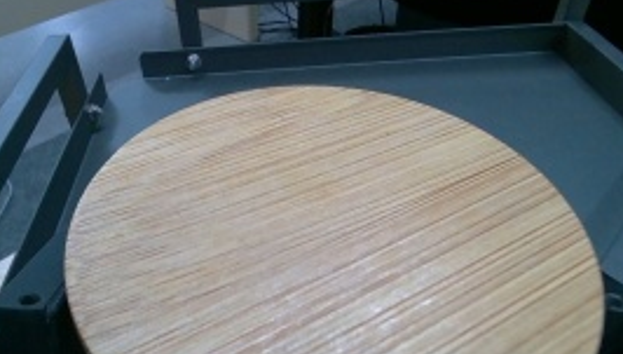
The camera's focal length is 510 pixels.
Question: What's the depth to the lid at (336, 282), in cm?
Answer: 6.8 cm.

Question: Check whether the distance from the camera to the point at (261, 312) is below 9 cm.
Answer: Yes.

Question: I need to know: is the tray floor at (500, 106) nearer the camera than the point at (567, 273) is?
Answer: No.

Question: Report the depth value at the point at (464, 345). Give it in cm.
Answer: 6.3 cm.

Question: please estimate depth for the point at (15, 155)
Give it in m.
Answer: 0.181 m.

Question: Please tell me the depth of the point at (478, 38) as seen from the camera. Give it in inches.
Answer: 13.0 in.

